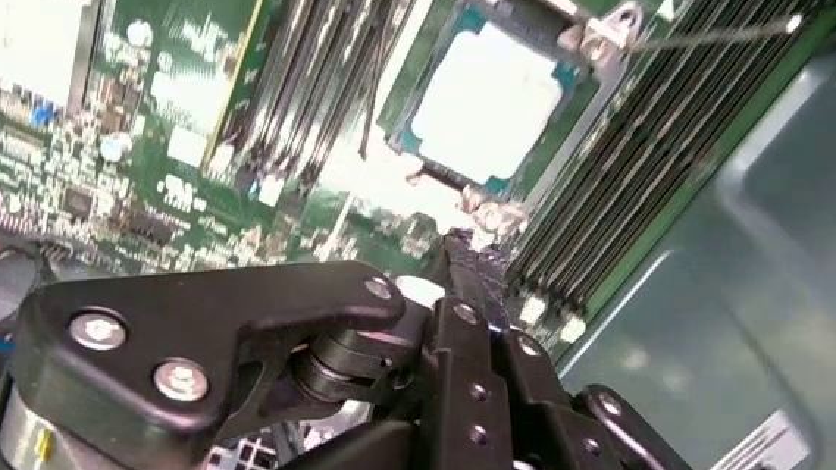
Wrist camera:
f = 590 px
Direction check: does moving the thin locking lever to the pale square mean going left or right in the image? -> Left
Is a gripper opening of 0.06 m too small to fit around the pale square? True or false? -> False
